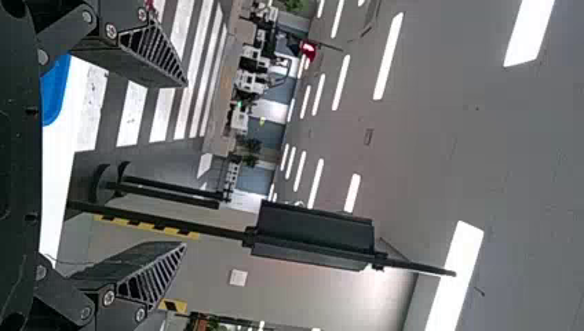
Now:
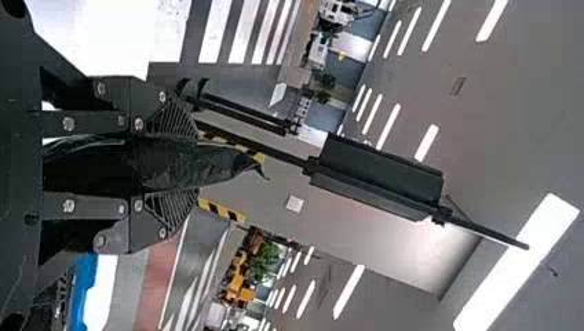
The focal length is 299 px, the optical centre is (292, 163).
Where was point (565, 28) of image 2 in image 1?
[434, 87]
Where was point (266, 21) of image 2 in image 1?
[185, 98]
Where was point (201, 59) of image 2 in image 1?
[120, 143]
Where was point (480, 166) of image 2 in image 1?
[401, 206]
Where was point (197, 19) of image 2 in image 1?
[113, 106]
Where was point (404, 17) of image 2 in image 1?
[312, 82]
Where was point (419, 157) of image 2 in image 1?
[349, 208]
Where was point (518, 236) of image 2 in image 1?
[445, 265]
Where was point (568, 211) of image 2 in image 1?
[476, 234]
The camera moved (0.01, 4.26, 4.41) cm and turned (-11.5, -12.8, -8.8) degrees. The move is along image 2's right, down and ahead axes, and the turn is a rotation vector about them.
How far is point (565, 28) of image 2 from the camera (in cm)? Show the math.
In image 1: (434, 87)
Lens distortion: small
Without the rotation = (434, 87) rotated by (11.5, 12.8, 8.8) degrees = (561, 35)
Disparity in y = 35 - 28 = 7 px, too small to triangulate
Estimated depth: about 238.8 cm
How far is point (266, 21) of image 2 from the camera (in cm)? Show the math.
In image 1: (185, 98)
Lens distortion: small
Without the rotation = (185, 98) rotated by (11.5, 12.8, 8.8) degrees = (267, 25)
Disparity in y = 25 - 21 = 4 px, too small to triangulate
Estimated depth: about 379.1 cm
